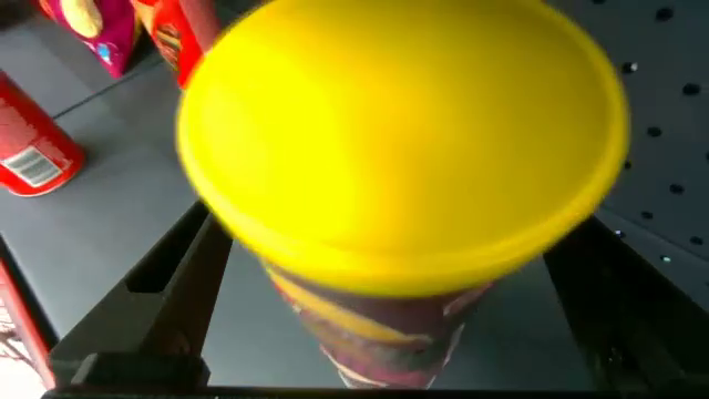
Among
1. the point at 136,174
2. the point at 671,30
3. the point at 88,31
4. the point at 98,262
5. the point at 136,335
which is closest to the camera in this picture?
the point at 136,335

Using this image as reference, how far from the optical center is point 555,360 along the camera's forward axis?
0.221m

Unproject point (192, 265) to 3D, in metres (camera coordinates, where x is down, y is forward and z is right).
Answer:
(0.016, 0.086, -0.039)

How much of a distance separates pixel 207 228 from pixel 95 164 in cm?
32.0

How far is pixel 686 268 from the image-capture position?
8.50 inches

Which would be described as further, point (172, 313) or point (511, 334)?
point (511, 334)

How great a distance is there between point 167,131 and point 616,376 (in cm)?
38.6

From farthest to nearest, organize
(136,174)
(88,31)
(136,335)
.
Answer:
(88,31) → (136,174) → (136,335)

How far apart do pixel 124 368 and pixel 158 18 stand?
331mm

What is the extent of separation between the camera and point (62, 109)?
397 millimetres

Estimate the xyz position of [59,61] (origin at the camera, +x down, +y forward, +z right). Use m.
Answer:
(-0.172, 0.454, -0.373)

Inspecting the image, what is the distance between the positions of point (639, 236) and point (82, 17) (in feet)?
1.739

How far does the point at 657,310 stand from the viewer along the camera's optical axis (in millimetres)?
72

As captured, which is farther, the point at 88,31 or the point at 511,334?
the point at 88,31

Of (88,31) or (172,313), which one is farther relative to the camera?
(88,31)

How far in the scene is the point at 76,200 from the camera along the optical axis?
12.28 inches

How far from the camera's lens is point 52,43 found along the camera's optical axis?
1.581 feet

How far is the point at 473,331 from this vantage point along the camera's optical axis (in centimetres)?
23.3

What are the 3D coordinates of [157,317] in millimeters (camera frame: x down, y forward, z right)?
(24, 72, -39)

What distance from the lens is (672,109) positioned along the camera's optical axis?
176mm

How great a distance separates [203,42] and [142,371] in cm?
33.5

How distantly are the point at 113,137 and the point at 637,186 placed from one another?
43.0 cm

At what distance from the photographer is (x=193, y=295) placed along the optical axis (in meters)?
0.087
